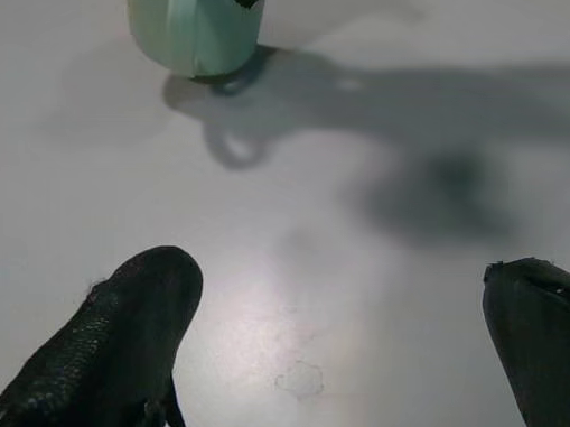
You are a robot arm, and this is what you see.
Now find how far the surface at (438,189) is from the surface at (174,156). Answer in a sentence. In the real scene, the surface at (174,156) and the surface at (438,189) are separated by 136 mm, point to point.
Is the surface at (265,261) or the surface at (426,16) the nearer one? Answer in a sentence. Between the surface at (426,16) and the surface at (265,261), the nearer to the camera turns out to be the surface at (265,261).
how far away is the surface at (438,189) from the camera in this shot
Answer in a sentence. The camera sees the surface at (438,189) at a depth of 210 mm.
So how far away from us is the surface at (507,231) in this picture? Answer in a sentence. Relative to the camera, the surface at (507,231) sits at a depth of 192 mm.
